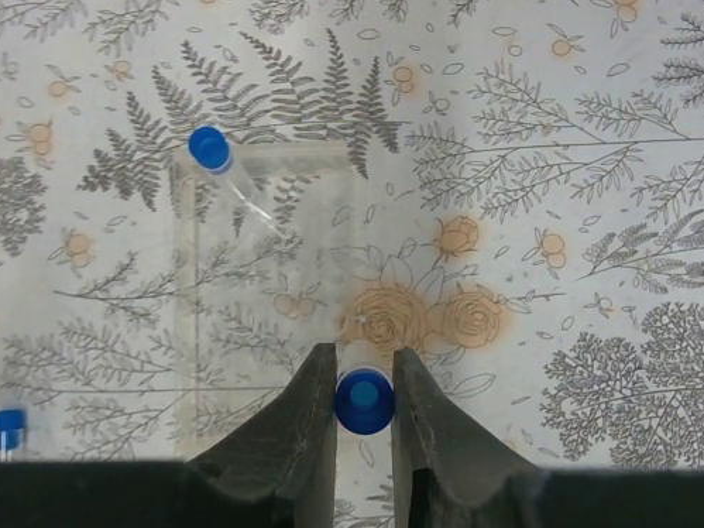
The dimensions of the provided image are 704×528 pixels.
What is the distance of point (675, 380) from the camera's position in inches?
10.80

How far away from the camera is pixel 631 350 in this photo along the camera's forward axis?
0.910 feet

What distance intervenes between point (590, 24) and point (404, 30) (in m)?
0.09

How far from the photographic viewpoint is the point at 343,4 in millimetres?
308

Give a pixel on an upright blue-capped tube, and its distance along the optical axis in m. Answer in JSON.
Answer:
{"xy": [364, 403], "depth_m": 0.128}

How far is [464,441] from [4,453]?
27.4cm

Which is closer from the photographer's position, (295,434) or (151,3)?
(295,434)

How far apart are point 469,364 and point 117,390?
16.6 centimetres

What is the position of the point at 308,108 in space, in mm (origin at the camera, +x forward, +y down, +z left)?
(301, -76, 21)

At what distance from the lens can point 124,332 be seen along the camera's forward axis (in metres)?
0.29

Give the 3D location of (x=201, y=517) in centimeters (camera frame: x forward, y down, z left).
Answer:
(3.8, 1.6, 1.0)

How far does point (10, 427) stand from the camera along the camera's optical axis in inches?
11.01

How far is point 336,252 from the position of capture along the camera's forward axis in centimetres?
29.1

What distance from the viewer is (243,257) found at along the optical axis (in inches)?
11.53

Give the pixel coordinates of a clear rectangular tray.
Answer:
[261,367]

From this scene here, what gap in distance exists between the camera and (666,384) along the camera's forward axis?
27.4cm

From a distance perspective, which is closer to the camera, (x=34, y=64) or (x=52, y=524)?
(x=52, y=524)

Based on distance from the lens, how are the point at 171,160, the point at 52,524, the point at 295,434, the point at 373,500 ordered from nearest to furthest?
1. the point at 52,524
2. the point at 295,434
3. the point at 373,500
4. the point at 171,160

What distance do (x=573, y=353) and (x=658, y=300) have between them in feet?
0.15
